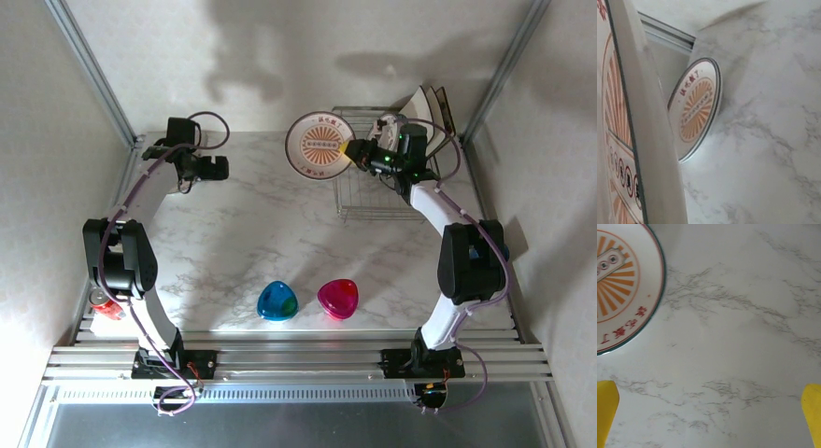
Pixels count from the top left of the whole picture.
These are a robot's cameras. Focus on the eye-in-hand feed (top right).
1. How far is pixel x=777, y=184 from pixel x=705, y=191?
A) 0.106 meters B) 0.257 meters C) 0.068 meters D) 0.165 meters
D) 0.165 meters
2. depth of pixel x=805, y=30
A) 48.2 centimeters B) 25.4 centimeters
A) 48.2 centimeters
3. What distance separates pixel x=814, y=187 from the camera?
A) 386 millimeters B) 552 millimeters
A) 386 millimeters
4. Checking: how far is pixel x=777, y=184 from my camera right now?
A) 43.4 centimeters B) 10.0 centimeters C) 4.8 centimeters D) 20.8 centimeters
A) 43.4 centimeters
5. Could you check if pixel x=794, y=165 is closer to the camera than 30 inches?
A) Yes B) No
A) Yes
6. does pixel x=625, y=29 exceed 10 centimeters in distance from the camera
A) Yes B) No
B) No
